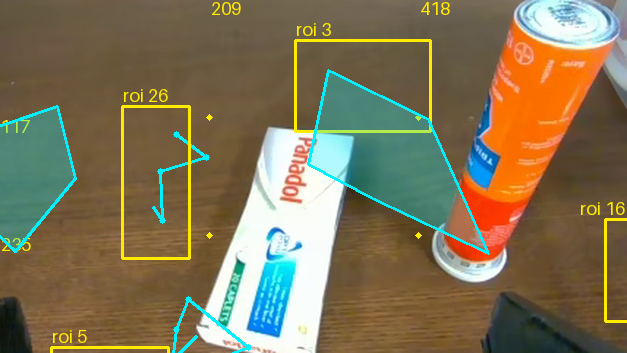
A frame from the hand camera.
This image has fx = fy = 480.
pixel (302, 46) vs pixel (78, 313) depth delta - 14 centimetres
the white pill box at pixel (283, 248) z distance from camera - 22 centimetres
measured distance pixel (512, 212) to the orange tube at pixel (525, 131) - 5 centimetres
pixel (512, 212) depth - 20 centimetres
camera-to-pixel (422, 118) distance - 32 centimetres
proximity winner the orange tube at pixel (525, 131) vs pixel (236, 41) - the orange tube at pixel (525, 131)
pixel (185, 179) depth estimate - 29 centimetres
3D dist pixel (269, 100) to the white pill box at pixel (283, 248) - 14 centimetres
